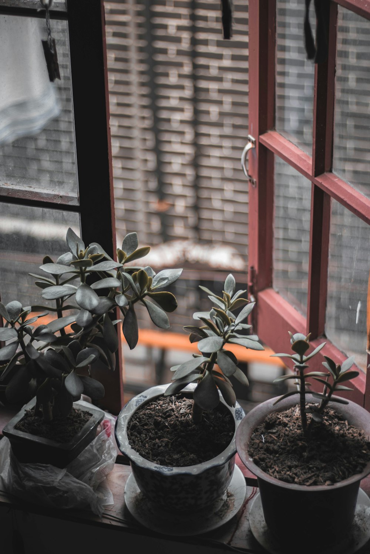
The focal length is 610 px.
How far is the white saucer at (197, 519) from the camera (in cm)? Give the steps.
Edge pixels: (125, 505), (246, 495)
True span ≈ 28.9 cm
Apparent span = √((246 - 125)² + (505 - 495)²) = 121 px
Depth = focal length · true span / apparent span = 610 · 28.9 / 121 = 145.7 cm
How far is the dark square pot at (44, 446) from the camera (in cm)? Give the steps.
Edge pixels: (2, 431), (96, 431)
True span ≈ 21.9 cm
Apparent span = 96 - 2 = 94 px
Depth = focal length · true span / apparent span = 610 · 21.9 / 94 = 142.1 cm
